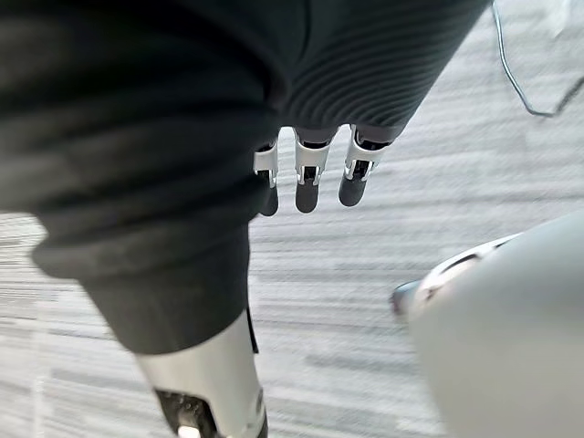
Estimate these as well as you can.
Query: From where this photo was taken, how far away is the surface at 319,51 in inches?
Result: about 2.6 inches
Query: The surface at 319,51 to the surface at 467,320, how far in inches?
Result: about 6.0 inches
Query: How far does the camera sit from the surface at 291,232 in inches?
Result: about 24.0 inches
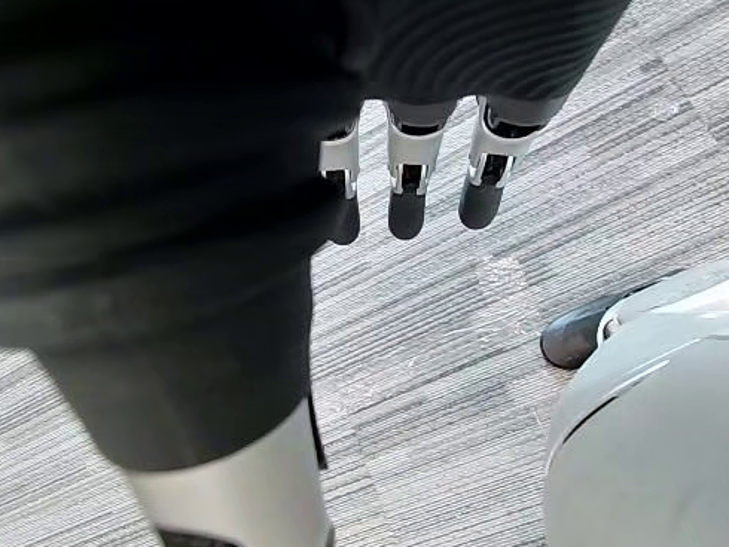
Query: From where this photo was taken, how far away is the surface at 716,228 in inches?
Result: about 19.1 inches
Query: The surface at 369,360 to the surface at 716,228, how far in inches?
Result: about 16.8 inches
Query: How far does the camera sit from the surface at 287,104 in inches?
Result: about 2.2 inches
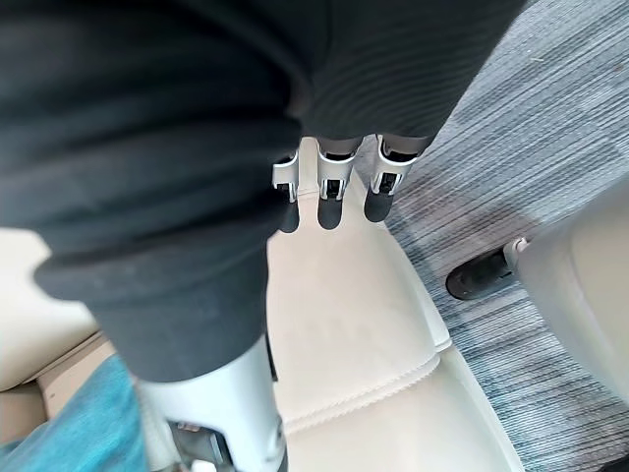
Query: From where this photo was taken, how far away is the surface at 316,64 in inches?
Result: about 2.5 inches
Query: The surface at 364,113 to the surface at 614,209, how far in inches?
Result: about 8.0 inches
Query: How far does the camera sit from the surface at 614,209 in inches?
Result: about 7.2 inches
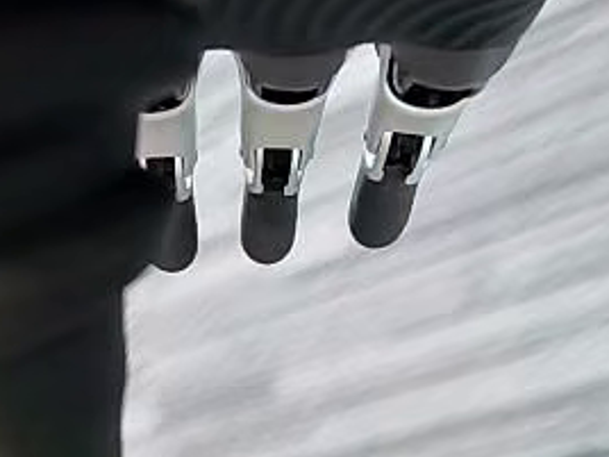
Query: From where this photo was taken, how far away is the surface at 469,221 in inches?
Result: about 22.3 inches
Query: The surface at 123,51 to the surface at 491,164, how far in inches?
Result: about 21.2 inches
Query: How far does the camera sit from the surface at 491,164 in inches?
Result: about 22.5 inches
